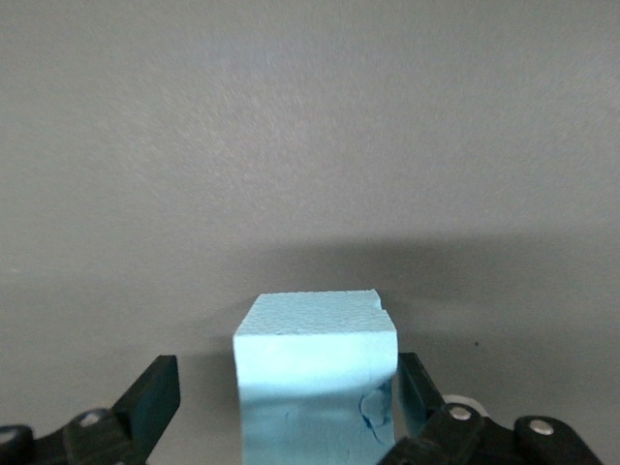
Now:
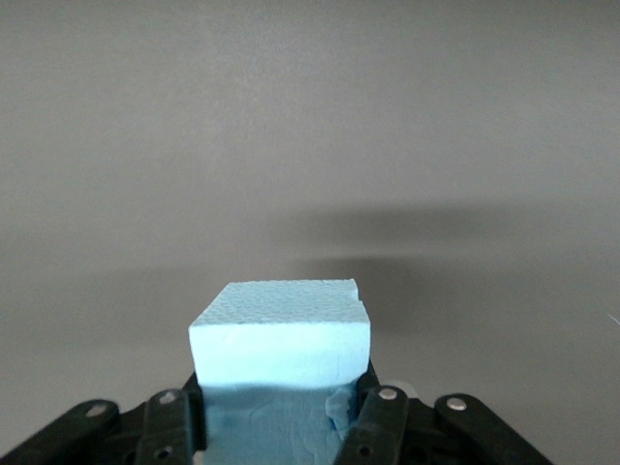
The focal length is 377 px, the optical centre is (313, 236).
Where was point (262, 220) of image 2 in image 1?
[220, 265]
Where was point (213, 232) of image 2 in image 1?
[140, 289]
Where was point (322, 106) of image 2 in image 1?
[313, 67]
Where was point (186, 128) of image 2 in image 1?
[91, 117]
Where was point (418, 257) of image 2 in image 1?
[495, 317]
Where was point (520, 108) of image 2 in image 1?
out of view
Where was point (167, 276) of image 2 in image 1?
[65, 366]
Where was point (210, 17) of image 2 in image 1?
out of view
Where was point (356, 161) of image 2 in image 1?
[377, 156]
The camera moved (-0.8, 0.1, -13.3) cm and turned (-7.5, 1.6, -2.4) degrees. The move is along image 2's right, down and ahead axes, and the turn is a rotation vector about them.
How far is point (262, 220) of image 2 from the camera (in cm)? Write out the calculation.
In image 1: (220, 265)
Lens distortion: small
With the camera's turn undone = (220, 265) rotated by (7.5, -1.6, 2.4) degrees = (209, 211)
Shift in x = 209 - 262 = -53 px
Pixels from centre = 209 - 313 = -104 px
Depth = (focal length * move right - pixels from centre * move ahead) / shift = (377 * (-0.8) - (-104) * (-13.3)) / (-53) = (-301.6 - 1383.2) / (-53) = -1684.8 / (-53) = 31.8 cm
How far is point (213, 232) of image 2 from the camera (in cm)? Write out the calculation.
In image 1: (140, 289)
Lens distortion: small
With the camera's turn undone = (140, 289) rotated by (7.5, -1.6, 2.4) degrees = (128, 232)
Shift in x = 128 - 213 = -85 px
Pixels from centre = 128 - 313 = -185 px
Depth = (focal length * move right - pixels from centre * move ahead) / shift = (377 * (-0.8) - (-185) * (-13.3)) / (-85) = (-301.6 - 2460.5) / (-85) = -2762.1 / (-85) = 32.5 cm
